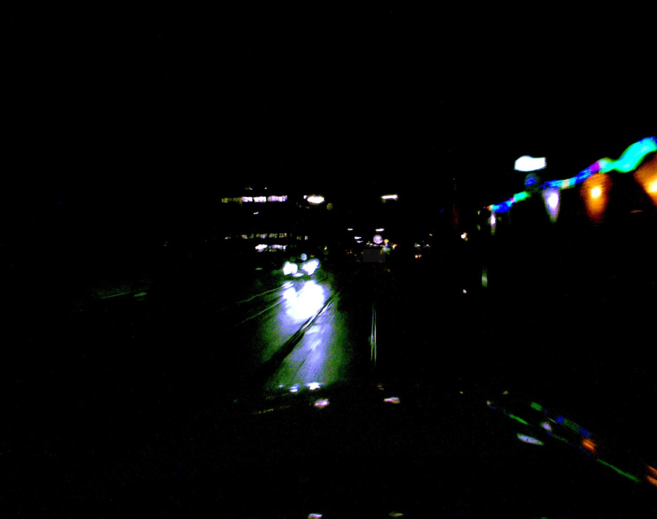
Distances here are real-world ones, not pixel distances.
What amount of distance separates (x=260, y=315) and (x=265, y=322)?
3.35ft

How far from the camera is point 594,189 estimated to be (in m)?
14.5

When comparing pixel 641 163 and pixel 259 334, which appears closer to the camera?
pixel 259 334

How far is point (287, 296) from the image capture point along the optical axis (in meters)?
12.6

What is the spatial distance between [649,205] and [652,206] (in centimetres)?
17

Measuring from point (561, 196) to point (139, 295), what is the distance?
809 inches

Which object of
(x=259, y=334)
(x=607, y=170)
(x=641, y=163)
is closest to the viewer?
(x=259, y=334)

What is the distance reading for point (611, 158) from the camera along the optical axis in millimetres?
13179

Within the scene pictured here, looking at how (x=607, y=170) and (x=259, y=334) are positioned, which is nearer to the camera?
(x=259, y=334)

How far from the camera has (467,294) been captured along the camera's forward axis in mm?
11583

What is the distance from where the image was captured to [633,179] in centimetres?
1245

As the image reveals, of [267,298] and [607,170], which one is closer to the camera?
[267,298]

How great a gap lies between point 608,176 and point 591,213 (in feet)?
6.32

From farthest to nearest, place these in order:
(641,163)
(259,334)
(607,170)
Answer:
(607,170) → (641,163) → (259,334)

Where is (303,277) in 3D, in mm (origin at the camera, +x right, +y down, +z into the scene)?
(-1561, 1135, 21679)

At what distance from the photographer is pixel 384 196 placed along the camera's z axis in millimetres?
37744

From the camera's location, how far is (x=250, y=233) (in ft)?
145

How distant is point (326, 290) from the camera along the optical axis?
44.2ft

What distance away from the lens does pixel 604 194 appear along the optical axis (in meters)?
13.9

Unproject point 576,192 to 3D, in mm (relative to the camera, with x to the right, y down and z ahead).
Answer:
(12904, -3422, 16099)

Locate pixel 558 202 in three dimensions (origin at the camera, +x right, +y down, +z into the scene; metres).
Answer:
(12.97, -3.18, 17.60)

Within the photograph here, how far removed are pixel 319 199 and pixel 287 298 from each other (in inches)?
1129

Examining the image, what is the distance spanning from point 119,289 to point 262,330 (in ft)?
25.1
